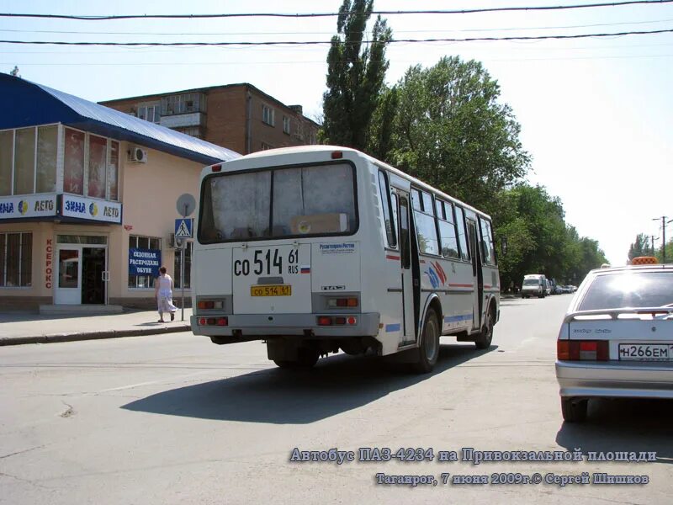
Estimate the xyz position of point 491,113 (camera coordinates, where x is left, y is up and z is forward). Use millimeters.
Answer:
(-10980, 9849, 44562)

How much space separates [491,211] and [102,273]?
30.2 metres

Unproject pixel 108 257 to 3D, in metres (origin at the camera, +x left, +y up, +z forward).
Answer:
(8.51, -0.20, 23.55)

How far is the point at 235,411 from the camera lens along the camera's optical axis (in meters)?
6.67

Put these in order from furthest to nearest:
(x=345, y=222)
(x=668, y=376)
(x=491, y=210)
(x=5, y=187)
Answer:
(x=491, y=210) > (x=5, y=187) > (x=345, y=222) > (x=668, y=376)

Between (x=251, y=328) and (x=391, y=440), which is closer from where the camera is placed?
(x=391, y=440)

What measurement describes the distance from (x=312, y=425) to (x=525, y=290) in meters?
63.5

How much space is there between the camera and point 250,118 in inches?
1740

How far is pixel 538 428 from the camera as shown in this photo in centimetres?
583

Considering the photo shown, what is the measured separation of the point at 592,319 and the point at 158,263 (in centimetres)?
2212

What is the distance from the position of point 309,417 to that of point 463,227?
6.58 meters

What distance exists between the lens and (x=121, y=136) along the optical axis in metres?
23.7

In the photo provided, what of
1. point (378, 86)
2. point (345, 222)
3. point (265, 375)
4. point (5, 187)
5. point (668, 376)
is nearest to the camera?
point (668, 376)

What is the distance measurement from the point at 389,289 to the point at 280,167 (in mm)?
2086

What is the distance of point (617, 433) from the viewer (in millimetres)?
5641

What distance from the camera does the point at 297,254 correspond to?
7668mm

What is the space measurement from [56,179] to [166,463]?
19.2 meters

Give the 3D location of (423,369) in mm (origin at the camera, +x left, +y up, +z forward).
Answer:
(-1272, -1715, 9203)

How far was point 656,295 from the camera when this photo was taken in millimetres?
5852

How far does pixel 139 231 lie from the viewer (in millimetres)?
24516

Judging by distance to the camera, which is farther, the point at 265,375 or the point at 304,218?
the point at 265,375

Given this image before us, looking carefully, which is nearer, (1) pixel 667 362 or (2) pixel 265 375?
(1) pixel 667 362

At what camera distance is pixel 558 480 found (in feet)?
14.5
